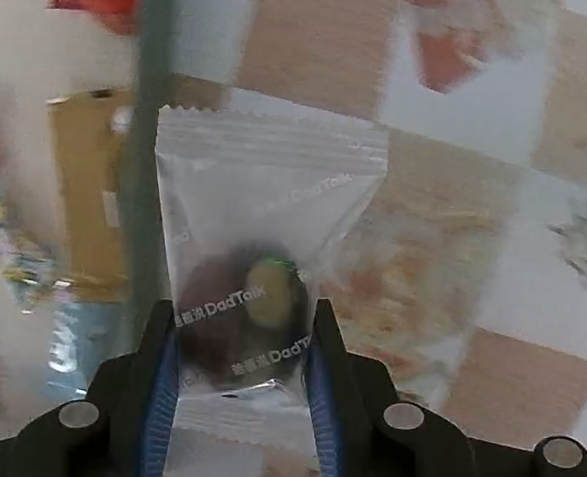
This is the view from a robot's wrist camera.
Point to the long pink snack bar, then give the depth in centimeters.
I can't find the long pink snack bar in this picture.
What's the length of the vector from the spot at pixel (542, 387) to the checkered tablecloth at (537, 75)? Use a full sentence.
The straight-line distance between the spot at pixel (542, 387) and the checkered tablecloth at (537, 75) is 12.8 cm.
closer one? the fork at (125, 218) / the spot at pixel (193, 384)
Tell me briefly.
This photo doesn't show any fork.
